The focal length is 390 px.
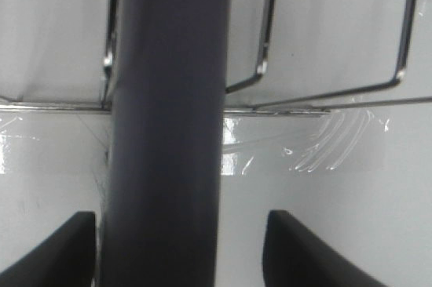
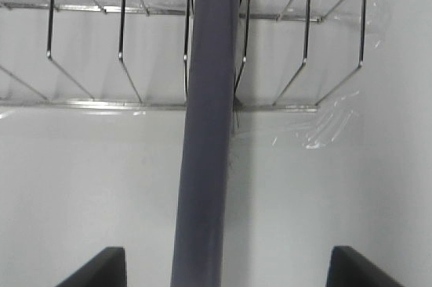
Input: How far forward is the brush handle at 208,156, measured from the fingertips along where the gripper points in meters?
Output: 0.128 m
